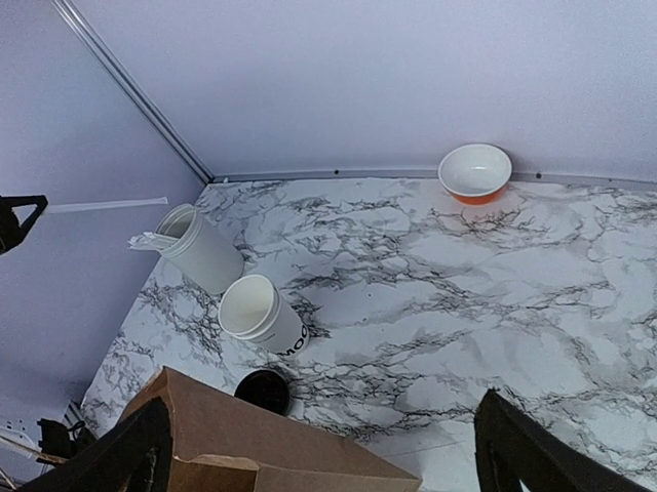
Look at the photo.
Query: Would the cup near (257, 315) go between two walls 5.8 cm apart?
Result: nope
Query: What does the cup near (257, 315) measure lengthwise, in cm? Answer in a sentence.
Result: Taking its longest dimension, the cup near (257, 315) measures about 13.1 cm.
Query: How far from the camera would you say the orange bowl near (475, 171) is, in cm? Answer in a sentence.
Result: The range from the camera to the orange bowl near (475, 171) is 53.6 cm.
Query: Between the black lid near (263, 388) and the orange bowl near (475, 171), what's the distance, in cm? Answer in a sentence.
Result: The actual distance between the black lid near (263, 388) and the orange bowl near (475, 171) is close to 47.7 cm.
